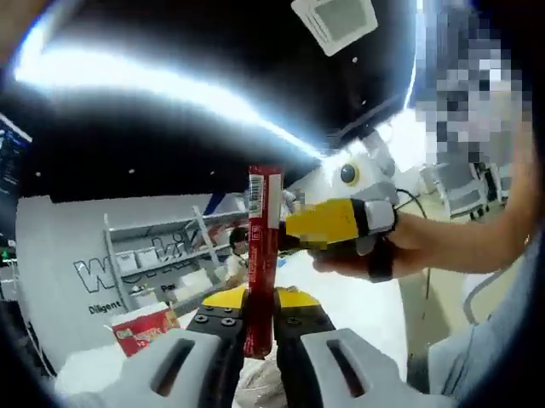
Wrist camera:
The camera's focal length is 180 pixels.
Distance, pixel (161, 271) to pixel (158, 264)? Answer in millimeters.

590 mm

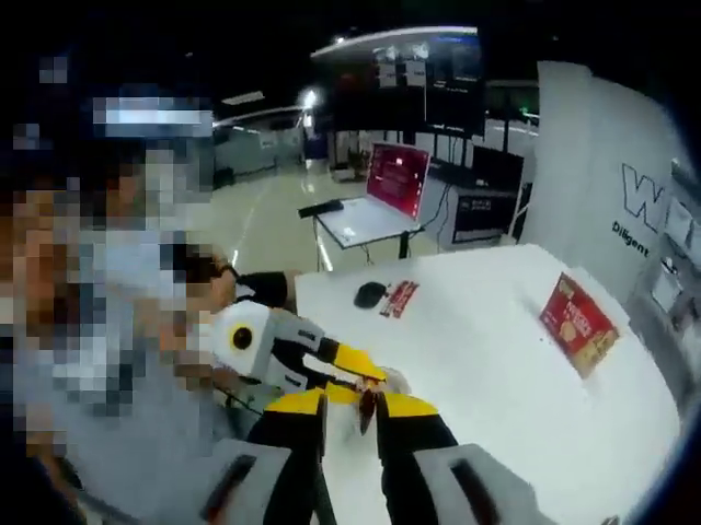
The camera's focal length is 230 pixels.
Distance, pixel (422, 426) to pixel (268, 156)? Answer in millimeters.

5365 mm

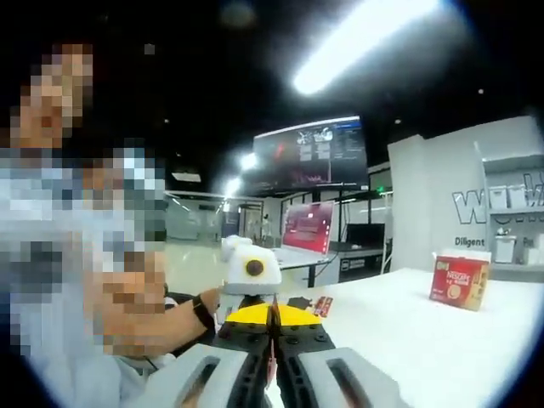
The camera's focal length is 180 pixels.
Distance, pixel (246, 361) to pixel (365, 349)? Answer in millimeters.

363 mm

